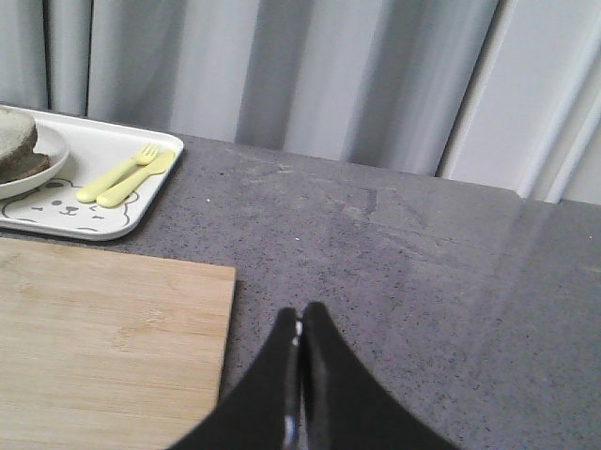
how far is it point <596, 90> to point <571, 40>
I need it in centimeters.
7.9

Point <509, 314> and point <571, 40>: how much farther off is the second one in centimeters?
17.9

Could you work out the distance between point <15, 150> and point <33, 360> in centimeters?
24.6

